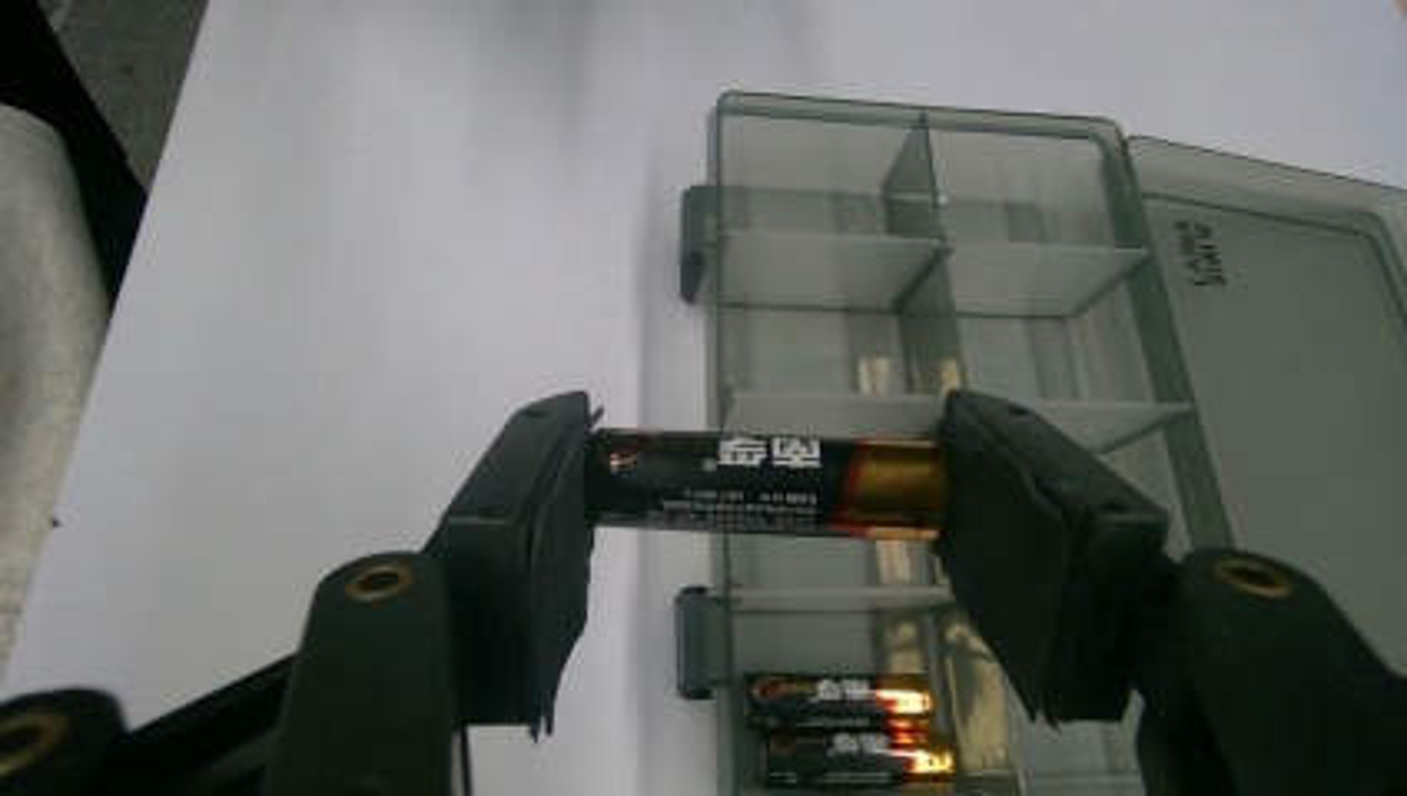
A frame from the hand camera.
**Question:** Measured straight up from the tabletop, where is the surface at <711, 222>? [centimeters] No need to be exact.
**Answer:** 4

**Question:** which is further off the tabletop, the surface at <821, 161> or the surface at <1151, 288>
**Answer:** surface at <1151, 288>

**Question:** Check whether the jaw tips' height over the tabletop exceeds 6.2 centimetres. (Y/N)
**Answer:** Y

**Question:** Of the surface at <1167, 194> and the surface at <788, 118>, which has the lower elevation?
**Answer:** surface at <1167, 194>

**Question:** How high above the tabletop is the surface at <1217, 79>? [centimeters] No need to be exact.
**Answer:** 0

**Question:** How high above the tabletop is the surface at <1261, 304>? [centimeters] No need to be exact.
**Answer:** 0

